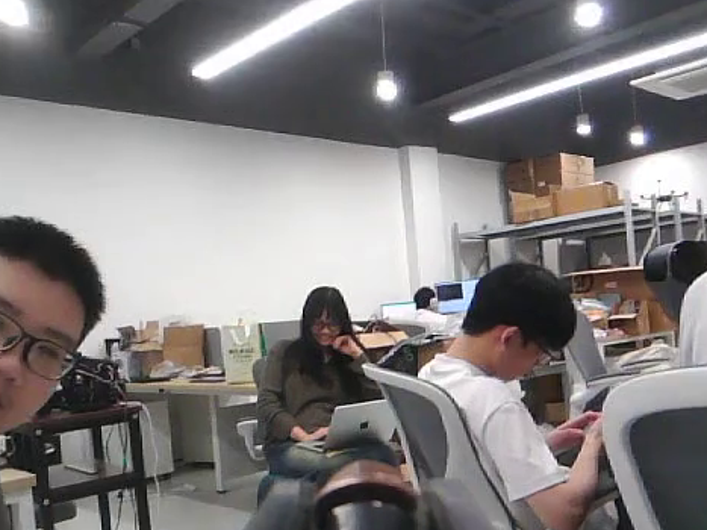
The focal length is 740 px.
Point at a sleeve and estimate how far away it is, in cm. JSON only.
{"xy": [527, 468], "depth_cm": 158.7}
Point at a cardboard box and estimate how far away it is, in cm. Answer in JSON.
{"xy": [595, 196], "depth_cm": 689.3}
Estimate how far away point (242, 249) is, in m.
6.052
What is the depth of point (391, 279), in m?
6.893
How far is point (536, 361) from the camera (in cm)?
177.9
